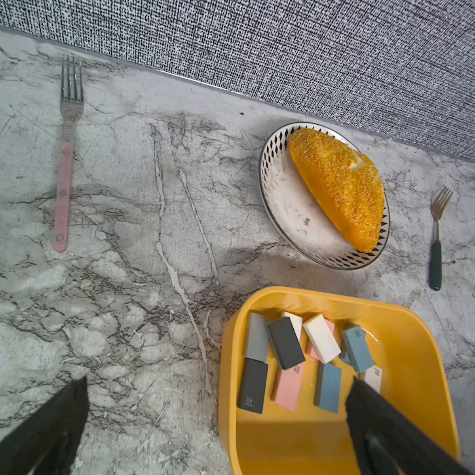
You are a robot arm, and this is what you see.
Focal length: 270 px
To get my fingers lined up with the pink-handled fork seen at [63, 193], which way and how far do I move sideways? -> 0.151 m left.
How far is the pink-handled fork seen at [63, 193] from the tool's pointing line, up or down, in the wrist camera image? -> 0.007 m up.
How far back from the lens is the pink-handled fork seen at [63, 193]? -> About 0.271 m.
